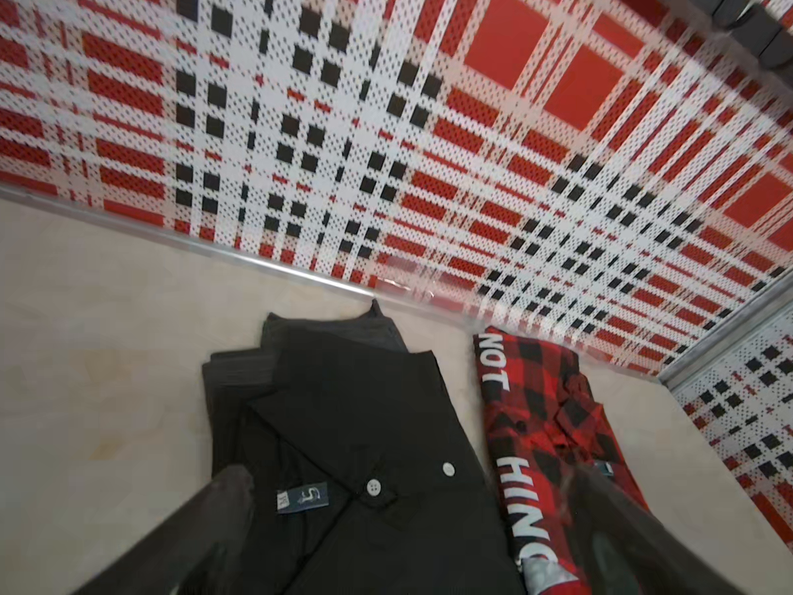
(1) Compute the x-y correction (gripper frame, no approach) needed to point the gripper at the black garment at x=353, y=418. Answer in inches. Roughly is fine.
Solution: 2 in left, 6 in down
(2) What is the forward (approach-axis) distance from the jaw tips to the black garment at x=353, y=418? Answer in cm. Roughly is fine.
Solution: Roughly 18 cm
